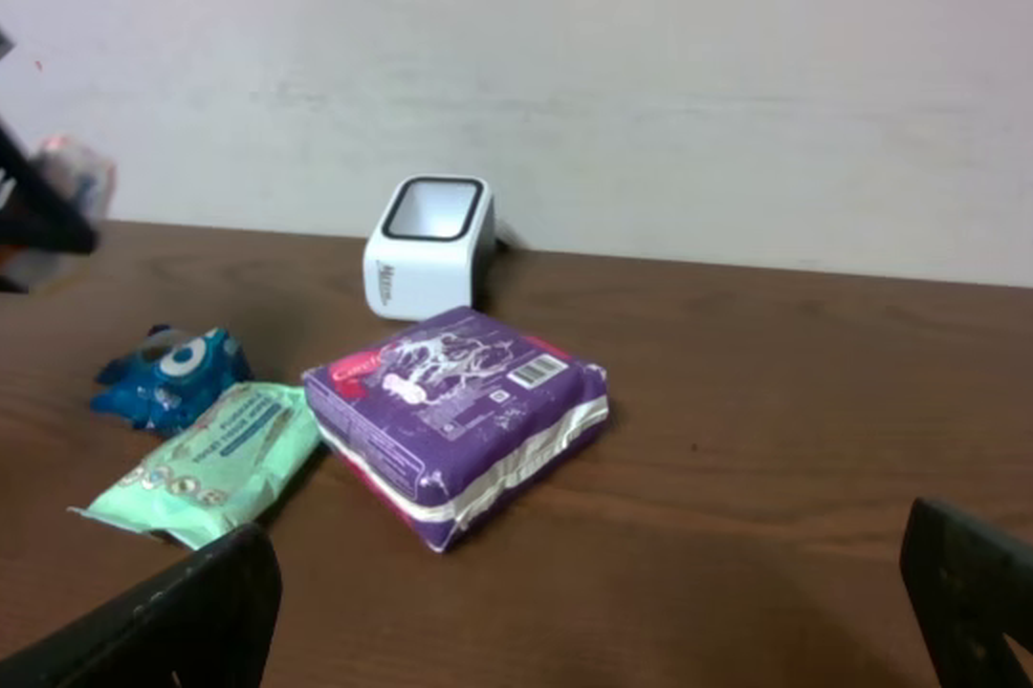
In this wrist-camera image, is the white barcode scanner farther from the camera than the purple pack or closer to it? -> Farther.
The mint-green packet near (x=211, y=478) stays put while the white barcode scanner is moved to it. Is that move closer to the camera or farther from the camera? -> Closer.
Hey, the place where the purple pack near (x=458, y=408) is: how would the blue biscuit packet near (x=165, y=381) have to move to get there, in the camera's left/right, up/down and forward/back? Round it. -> Right 17 cm, then down 1 cm, then back 3 cm.
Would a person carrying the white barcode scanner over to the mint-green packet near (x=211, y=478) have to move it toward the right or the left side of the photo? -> Left.
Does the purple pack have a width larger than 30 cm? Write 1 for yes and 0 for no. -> 0
